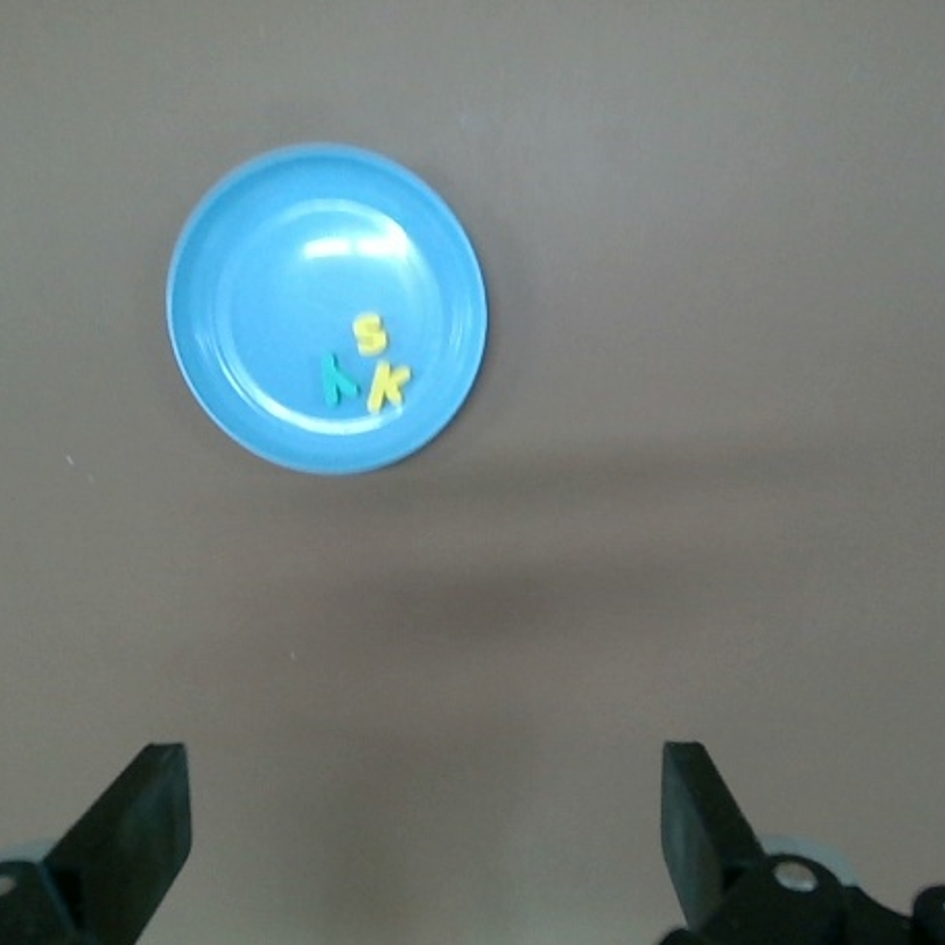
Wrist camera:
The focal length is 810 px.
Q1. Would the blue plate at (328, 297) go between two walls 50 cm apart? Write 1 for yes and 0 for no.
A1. 1

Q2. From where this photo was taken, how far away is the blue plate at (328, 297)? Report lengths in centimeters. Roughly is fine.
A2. 51 cm, roughly.

